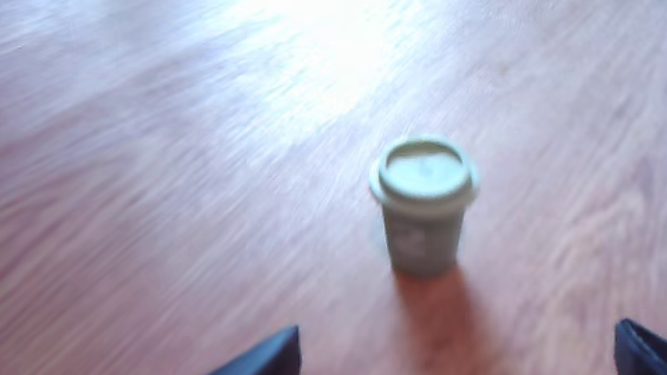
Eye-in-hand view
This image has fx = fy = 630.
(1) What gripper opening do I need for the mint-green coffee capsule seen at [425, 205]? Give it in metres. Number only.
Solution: 0.028
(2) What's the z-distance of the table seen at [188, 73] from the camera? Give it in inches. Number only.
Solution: 13.3
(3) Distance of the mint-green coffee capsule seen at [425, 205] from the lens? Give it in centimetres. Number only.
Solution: 20.0
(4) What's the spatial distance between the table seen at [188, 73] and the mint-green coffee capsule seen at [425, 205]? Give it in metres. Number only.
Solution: 0.199
